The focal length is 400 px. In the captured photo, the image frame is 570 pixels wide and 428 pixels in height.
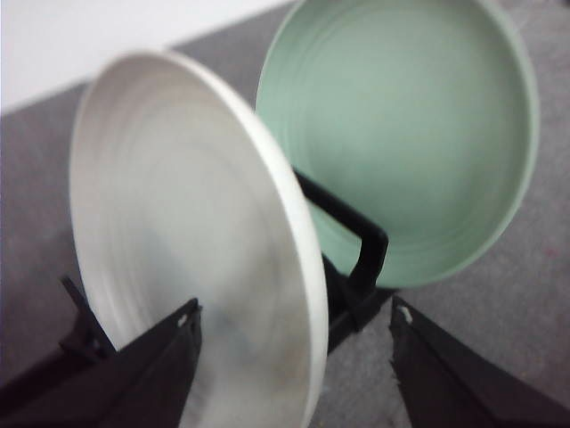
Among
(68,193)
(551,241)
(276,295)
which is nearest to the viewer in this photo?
(276,295)

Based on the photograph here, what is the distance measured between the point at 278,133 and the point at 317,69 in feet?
0.183

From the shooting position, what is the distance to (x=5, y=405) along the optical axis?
241 mm

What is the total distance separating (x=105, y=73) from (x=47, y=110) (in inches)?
13.21

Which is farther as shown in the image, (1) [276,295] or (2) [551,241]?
(2) [551,241]

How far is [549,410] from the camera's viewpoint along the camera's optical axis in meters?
0.072

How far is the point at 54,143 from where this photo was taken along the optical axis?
1.420ft

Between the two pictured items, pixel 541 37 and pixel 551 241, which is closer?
pixel 551 241

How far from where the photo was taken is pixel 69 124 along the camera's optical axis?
455 mm

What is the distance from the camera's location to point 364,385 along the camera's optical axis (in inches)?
10.07

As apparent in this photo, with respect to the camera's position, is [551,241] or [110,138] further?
[551,241]

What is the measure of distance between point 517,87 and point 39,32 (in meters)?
0.498

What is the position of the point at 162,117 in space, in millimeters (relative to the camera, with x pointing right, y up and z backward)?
(-70, 50, -211)

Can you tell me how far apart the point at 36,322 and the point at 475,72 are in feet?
1.087

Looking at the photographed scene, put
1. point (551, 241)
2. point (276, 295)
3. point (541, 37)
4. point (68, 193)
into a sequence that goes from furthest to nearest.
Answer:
1. point (541, 37)
2. point (68, 193)
3. point (551, 241)
4. point (276, 295)

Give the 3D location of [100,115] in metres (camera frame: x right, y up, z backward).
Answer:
(-0.112, 0.056, -0.233)

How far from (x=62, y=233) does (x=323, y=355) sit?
29.3 centimetres

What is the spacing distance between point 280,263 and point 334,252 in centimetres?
12.8

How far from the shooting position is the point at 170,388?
0.099m

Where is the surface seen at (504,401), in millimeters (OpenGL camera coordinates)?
(38, -35, -75)

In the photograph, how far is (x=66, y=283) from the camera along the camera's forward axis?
232 millimetres

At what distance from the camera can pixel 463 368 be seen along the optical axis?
0.086 m

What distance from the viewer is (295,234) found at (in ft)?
0.437
